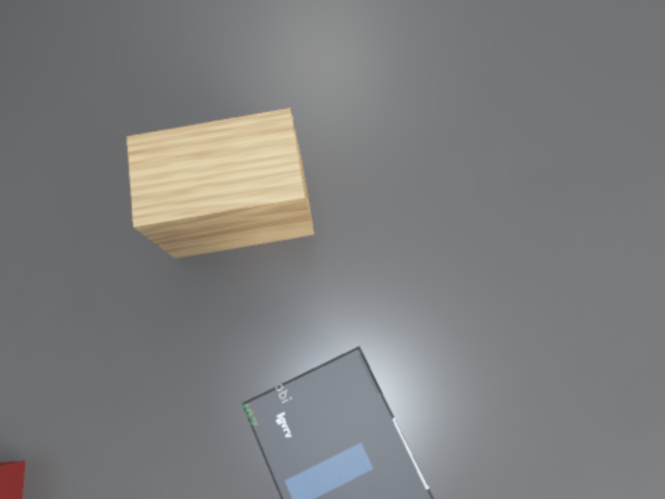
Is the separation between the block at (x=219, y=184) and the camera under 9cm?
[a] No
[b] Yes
[a]
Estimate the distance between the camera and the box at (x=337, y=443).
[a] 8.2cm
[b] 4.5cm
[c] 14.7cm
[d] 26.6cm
[c]
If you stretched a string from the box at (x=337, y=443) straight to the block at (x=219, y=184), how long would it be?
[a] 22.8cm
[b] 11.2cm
[b]
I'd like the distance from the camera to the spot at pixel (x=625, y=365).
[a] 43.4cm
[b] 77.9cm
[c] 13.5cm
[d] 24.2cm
[d]
